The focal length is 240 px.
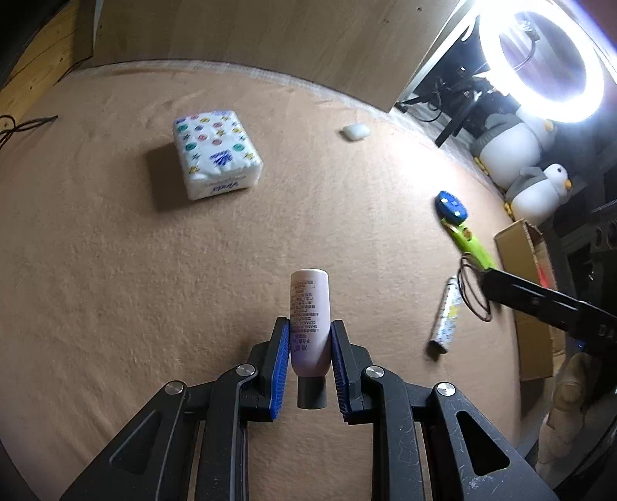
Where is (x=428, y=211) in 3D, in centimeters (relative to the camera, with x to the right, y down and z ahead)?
(14.1, -6.1, 25.4)

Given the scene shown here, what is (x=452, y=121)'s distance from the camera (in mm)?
334

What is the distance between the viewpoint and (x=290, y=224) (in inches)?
6.93

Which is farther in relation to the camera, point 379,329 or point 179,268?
point 379,329

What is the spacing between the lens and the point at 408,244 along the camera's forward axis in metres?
0.217

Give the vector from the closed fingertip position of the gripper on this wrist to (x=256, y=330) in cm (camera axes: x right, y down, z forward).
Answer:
(-3.2, 0.6, 0.9)

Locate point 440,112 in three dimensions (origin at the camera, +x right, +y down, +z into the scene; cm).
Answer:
(32.8, -37.5, 43.9)

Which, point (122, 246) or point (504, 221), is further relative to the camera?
point (504, 221)

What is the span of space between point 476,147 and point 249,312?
2.122 feet

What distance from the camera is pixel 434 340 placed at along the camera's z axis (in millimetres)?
178

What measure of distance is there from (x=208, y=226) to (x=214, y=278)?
0.123 ft

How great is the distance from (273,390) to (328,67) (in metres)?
0.399

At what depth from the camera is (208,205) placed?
15.8cm

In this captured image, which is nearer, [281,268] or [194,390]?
[194,390]

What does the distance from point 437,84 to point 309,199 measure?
16.87 inches

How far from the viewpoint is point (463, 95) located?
1.004 feet

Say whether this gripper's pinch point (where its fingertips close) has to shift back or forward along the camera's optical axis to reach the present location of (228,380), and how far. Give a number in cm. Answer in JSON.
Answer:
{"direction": "back", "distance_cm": 5.7}

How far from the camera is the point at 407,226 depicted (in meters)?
0.227

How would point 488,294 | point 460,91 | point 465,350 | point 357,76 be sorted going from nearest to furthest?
point 488,294 < point 465,350 < point 357,76 < point 460,91

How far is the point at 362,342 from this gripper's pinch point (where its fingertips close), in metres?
0.054

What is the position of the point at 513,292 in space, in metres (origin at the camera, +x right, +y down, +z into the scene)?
(0.122, 0.018, 0.103)

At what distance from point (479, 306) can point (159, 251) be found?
12.86 inches

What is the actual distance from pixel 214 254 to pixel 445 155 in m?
0.434

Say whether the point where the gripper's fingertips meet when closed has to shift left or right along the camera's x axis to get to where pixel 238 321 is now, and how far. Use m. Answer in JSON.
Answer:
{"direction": "left", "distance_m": 0.043}

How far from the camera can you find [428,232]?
238 millimetres

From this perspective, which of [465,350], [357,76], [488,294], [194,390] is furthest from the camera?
[357,76]

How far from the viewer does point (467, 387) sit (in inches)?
7.17
